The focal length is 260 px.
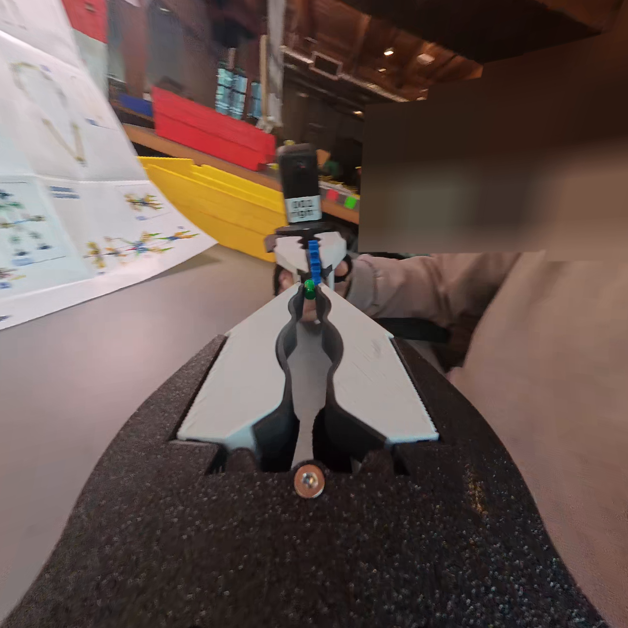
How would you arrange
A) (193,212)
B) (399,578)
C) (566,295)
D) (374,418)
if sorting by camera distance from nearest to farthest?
(399,578)
(374,418)
(566,295)
(193,212)

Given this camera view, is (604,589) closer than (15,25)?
Yes

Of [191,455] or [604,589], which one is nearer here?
[191,455]

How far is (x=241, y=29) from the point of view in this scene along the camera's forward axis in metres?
4.087

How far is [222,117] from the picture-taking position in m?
0.657

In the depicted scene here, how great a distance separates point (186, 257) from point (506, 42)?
4.251 meters

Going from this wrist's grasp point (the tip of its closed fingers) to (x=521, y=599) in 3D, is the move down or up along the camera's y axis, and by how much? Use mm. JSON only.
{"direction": "down", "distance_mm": 56}

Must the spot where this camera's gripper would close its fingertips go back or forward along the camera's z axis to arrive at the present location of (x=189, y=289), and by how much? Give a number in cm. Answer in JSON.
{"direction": "forward", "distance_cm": 20.8}

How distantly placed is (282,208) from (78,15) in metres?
0.413

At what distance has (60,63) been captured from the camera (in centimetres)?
33.1

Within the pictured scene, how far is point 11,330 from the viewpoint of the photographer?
8.83 inches

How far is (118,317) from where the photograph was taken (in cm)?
27.5

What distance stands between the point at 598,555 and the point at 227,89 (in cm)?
615.2

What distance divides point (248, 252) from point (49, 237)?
11.32 inches

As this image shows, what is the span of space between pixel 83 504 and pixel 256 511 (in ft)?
0.115

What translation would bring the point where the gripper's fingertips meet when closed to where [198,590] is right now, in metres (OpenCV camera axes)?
(-0.017, 0.056, -0.113)

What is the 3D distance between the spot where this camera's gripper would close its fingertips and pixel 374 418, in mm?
95

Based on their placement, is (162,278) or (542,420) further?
(162,278)

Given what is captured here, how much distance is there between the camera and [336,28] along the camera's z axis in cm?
467.0

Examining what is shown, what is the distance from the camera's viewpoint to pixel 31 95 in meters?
0.289

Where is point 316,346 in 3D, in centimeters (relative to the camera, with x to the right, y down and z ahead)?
(0.3, 4.2, 34.2)

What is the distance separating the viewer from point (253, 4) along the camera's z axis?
397.7 cm

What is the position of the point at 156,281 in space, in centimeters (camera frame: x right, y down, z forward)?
(-20.9, -4.3, 35.0)

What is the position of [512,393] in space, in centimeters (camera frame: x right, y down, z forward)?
(20.2, 8.1, 26.8)

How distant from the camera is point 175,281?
14.27 inches

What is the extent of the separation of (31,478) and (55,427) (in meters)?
0.032

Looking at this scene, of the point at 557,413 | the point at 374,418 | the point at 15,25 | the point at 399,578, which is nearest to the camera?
the point at 399,578
